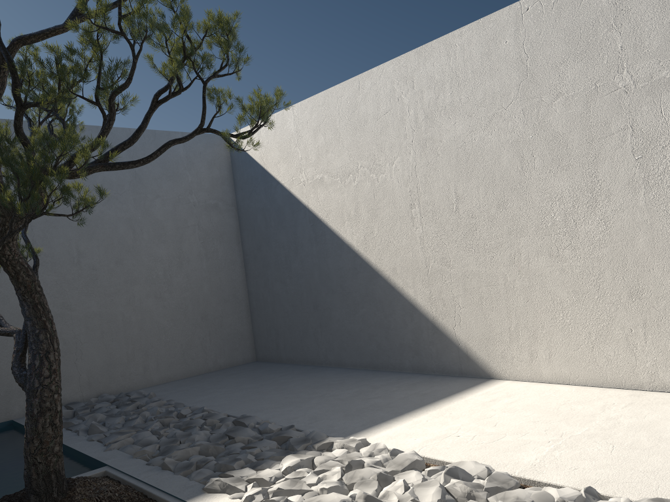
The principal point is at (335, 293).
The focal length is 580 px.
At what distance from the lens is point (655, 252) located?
3.63m

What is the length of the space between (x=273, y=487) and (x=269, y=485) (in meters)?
0.16

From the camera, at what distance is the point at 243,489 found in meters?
2.85

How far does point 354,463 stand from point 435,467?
0.41 meters

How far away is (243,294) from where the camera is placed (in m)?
7.00

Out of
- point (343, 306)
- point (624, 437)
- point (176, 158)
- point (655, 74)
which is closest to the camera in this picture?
point (624, 437)

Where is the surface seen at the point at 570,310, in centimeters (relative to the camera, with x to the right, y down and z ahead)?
(167, 13, 409)

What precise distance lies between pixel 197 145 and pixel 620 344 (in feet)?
16.2

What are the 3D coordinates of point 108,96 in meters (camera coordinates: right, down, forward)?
(-0.90, -0.79, 2.31)

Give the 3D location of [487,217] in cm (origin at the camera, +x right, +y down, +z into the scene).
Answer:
(118, -59, 449)

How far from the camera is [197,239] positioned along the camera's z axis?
260 inches

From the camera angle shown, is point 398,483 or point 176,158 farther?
point 176,158

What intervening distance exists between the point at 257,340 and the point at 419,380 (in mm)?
2685

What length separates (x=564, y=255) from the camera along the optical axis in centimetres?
407

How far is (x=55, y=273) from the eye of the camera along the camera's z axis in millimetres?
5585

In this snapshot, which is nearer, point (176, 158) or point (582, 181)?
point (582, 181)

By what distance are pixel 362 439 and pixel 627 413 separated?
1542 millimetres

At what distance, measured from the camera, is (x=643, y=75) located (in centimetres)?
357

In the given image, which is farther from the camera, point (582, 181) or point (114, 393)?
point (114, 393)

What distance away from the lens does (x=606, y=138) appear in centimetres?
377

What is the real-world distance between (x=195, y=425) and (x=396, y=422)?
1.50 meters

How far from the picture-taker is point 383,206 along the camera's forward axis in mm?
5263

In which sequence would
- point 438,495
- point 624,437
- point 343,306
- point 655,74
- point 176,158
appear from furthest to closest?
point 176,158, point 343,306, point 655,74, point 624,437, point 438,495
